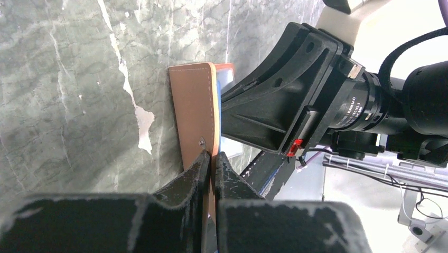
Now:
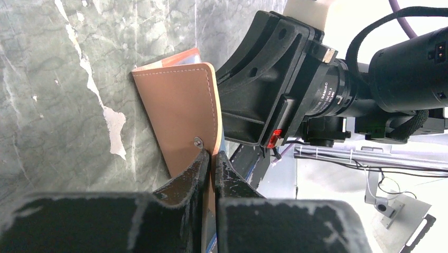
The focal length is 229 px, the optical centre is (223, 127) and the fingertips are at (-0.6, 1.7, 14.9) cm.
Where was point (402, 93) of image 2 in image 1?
[438, 117]
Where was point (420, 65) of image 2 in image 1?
out of view
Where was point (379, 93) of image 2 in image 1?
[411, 113]
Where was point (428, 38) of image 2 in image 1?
out of view
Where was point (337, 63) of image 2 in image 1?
[365, 79]
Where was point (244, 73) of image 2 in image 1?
[269, 82]
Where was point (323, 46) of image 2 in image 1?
[350, 61]
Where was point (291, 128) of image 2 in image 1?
[313, 139]
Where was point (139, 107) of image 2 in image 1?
[168, 107]
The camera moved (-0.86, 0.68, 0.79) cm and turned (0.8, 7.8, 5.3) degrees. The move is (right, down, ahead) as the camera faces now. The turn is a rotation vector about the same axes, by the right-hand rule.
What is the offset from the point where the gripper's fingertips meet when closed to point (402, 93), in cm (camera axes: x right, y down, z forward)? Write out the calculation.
In image 1: (438, 117)
Lens distortion: small
Corrected for the turn = (438, 117) rotated by (-0.8, -7.8, -5.3) degrees = (384, 105)
Parallax in x = 384 - 402 = -18 px
Pixels from centre = 384 - 223 = 161 px
Depth = (focal length * move right - pixels from centre * move ahead) / parallax = (229 * (-0.86) - 161 * 0.79) / (-18) = (-196.94 - 127.19) / (-18) = -324.13 / (-18) = 18.0 cm
Right of the camera: about 14.3 cm
Down from the camera: about -2.8 cm
From the fingertips = (right, down, depth) - fingertips = (14.3, -2.8, 18.0) - (-0.6, 1.7, 14.9) = (14.9, -4.5, 3.1) cm
Between the fingers? no
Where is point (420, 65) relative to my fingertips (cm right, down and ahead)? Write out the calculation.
In image 1: out of view, so can't triangulate
Estimated depth: about 15.6 cm
Right of the camera: about 13.6 cm
Down from the camera: about -4.4 cm
From the fingertips = (right, down, depth) - fingertips = (13.6, -4.4, 15.6) - (-0.6, 1.7, 14.9) = (14.2, -6.1, 0.7) cm
Between the fingers? no
